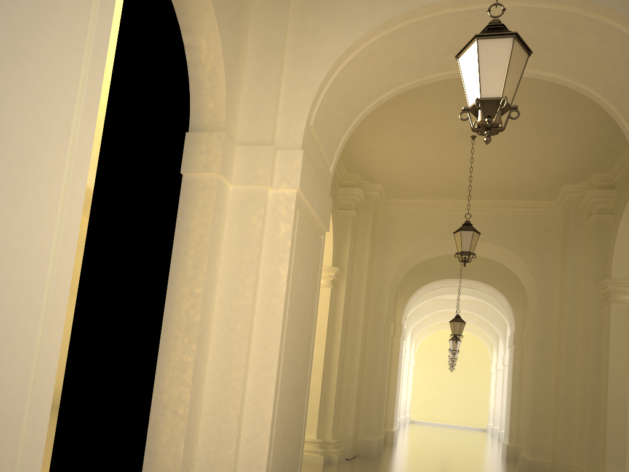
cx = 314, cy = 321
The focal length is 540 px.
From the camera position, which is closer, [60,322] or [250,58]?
[60,322]

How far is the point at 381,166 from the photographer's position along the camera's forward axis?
12.0 metres

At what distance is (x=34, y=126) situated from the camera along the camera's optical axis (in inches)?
83.8

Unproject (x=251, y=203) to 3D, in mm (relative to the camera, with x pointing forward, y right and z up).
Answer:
(5567, -652, 1228)

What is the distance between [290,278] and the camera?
5617mm

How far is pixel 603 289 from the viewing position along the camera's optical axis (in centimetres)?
1091

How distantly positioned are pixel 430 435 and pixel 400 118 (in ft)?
55.8

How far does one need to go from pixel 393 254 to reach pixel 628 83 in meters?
8.40

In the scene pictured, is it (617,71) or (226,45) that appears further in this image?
(617,71)

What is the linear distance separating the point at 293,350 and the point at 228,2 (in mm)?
3570

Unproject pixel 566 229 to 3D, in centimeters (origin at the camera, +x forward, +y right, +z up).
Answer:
(1241, 582, 213)

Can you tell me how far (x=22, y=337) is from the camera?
215cm

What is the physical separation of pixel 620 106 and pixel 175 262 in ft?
17.0

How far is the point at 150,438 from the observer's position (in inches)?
202

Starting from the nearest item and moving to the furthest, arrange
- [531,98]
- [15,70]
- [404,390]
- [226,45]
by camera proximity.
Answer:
[15,70] → [226,45] → [531,98] → [404,390]

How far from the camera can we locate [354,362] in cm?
1276

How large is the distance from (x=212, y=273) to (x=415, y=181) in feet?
27.9

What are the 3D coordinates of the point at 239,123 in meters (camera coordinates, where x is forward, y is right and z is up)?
(5.74, -0.80, 2.11)

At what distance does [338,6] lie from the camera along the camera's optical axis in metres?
5.77

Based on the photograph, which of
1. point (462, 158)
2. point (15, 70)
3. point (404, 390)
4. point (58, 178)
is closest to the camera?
point (15, 70)

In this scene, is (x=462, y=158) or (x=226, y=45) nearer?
(x=226, y=45)

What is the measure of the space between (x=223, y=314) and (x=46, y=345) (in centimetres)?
320

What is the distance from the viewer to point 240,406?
5.28 metres
